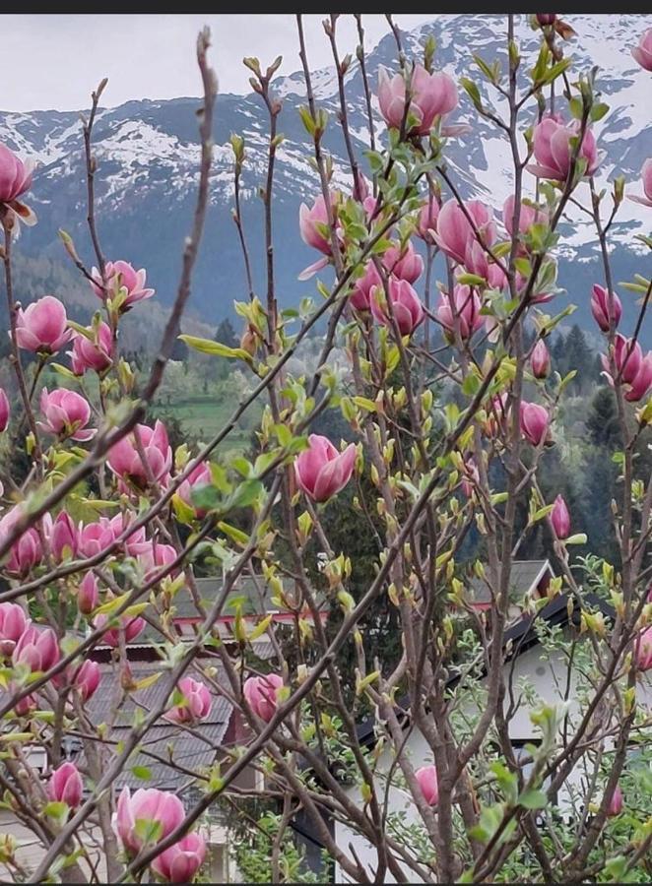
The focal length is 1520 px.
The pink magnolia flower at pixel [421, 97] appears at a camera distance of one hundred sixty-five centimetres.
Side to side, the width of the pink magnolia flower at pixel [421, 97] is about nine centimetres.
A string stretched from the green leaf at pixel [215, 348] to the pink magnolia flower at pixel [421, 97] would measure thirty-five centimetres.
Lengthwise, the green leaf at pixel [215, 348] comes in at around eight centimetres.
